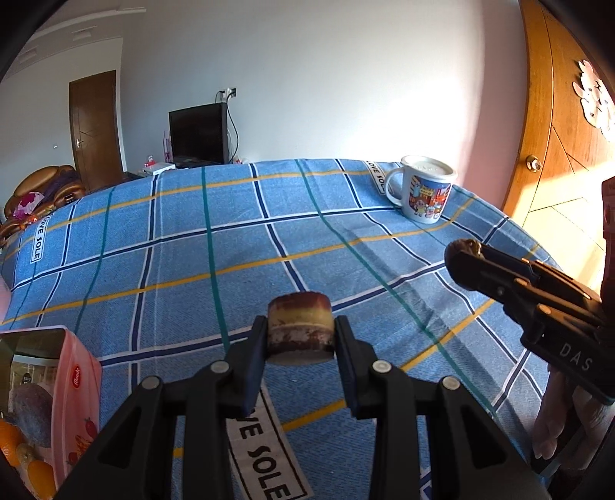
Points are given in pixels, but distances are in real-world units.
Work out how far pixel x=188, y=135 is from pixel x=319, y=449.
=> Close to 193.3 cm.
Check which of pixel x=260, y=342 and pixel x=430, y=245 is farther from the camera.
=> It would be pixel x=430, y=245.
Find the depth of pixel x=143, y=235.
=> 25.3 cm from the camera.
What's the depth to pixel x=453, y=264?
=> Roughly 11.9 cm from the viewpoint.
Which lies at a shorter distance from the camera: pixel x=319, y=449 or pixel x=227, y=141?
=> Pixel x=319, y=449 is closest.
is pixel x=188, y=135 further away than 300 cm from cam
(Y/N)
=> N
